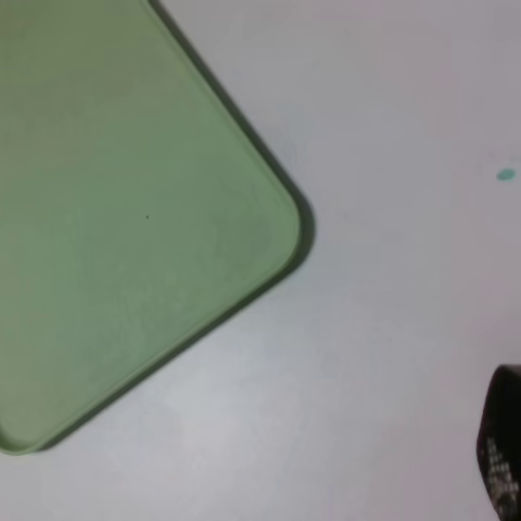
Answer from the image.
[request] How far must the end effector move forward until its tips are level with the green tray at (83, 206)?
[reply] 13.5 inches more.
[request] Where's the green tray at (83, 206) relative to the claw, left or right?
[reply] Left for the green tray at (83, 206).
